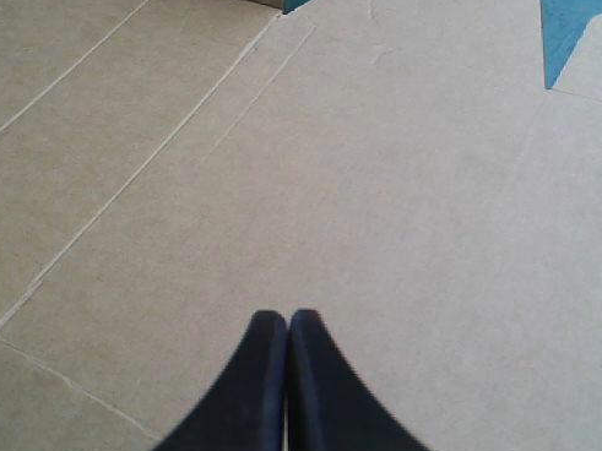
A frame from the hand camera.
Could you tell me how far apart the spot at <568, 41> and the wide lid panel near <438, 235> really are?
around 17.8 cm
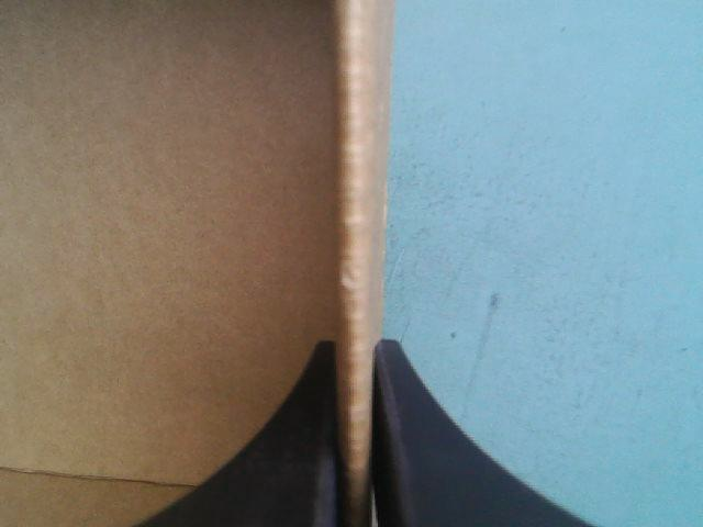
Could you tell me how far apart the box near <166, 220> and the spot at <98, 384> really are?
around 6.2 cm
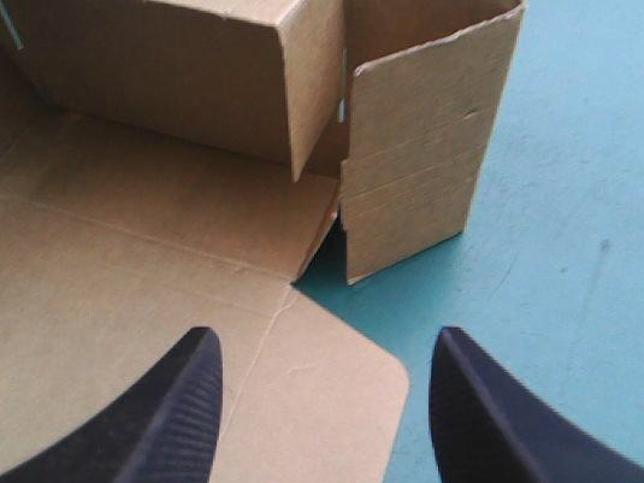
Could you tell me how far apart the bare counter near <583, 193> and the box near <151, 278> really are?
around 32.5 cm
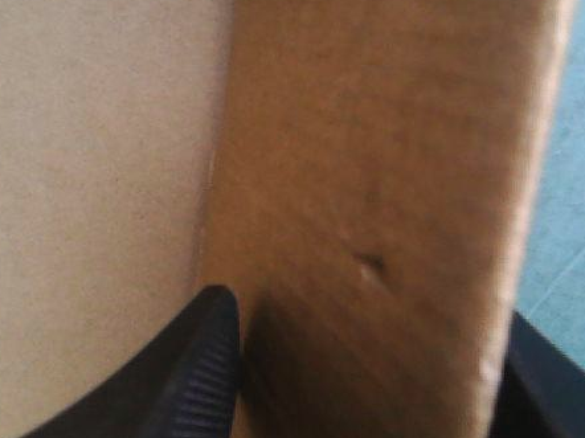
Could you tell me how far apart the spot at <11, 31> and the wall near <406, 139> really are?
around 11.8 cm
